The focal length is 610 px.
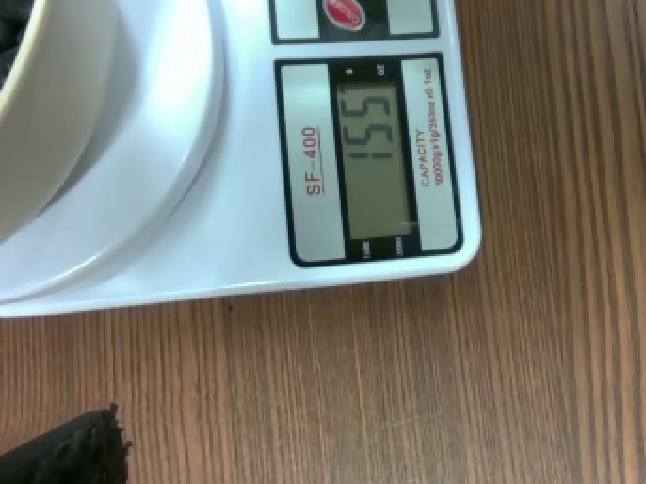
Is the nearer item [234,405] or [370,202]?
[370,202]

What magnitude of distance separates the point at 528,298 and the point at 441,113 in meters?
0.071

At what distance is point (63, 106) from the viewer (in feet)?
0.488

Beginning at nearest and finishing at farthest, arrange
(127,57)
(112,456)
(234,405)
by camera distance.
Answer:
(112,456)
(127,57)
(234,405)

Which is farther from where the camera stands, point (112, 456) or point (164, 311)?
point (164, 311)

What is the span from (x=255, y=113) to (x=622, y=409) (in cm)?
16.0

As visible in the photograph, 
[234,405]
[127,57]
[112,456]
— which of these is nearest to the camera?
[112,456]

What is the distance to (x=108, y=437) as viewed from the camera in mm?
98

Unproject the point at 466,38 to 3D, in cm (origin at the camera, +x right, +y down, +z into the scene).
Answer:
(5.2, -7.4, 21.7)

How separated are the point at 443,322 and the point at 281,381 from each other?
60 millimetres

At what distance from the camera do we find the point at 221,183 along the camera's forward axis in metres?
0.201

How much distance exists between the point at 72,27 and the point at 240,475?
150 millimetres

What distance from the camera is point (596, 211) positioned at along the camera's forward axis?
0.206m

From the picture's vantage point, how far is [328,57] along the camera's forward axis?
0.667 feet

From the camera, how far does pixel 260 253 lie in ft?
0.653

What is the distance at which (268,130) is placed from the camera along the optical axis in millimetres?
202

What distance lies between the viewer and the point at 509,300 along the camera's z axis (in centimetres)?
20.8

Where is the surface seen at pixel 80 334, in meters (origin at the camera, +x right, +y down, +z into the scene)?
(-0.083, 0.032, 0.230)

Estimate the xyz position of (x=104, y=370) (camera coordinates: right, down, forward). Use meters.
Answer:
(-0.074, 0.044, 0.227)

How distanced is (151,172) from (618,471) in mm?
182

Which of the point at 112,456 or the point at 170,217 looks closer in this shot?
the point at 112,456

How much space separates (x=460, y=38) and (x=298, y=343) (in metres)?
0.124

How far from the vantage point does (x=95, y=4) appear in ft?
0.504
